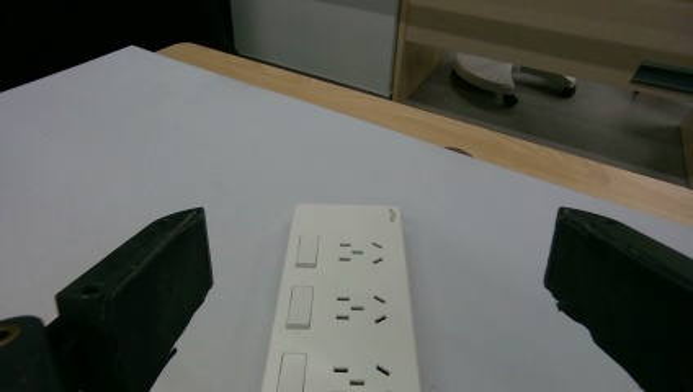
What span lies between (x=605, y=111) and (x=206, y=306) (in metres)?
2.05

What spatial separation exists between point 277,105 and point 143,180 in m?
0.18

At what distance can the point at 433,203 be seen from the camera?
325 millimetres

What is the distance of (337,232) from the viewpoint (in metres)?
0.27

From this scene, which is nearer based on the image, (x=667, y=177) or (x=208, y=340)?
(x=208, y=340)

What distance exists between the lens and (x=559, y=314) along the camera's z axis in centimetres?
24.7

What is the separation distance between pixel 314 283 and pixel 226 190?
0.15 meters

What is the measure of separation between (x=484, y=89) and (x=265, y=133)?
1617mm

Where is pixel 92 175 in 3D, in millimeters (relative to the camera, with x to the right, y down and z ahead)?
(-250, -20, 347)

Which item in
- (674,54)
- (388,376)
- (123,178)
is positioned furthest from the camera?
(674,54)

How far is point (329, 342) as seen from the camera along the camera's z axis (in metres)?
0.20

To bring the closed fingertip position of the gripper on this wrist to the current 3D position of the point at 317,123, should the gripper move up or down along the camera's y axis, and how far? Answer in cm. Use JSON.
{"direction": "up", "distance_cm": 9.2}

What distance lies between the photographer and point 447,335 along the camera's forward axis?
0.23 m

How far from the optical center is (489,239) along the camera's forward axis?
295 mm

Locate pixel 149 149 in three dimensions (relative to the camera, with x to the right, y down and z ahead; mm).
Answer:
(-211, -50, 379)

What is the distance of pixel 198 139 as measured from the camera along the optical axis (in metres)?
0.39

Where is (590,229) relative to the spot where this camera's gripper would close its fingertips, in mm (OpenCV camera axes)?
(45, 1, -35)

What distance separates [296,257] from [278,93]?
0.957 ft

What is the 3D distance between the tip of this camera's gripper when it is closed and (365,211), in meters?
0.17

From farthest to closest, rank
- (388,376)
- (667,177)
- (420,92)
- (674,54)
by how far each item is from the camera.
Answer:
(420,92)
(667,177)
(674,54)
(388,376)

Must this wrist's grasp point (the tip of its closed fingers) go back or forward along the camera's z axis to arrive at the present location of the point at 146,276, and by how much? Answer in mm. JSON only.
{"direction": "back", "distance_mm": 46}

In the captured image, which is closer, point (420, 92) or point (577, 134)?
point (577, 134)

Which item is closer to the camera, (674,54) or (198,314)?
(198,314)

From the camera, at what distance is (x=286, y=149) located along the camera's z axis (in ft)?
1.26

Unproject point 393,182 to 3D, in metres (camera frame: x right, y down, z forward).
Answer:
(0.046, -0.013, 0.346)

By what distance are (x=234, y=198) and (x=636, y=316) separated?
303 mm

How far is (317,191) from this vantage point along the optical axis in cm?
33.3
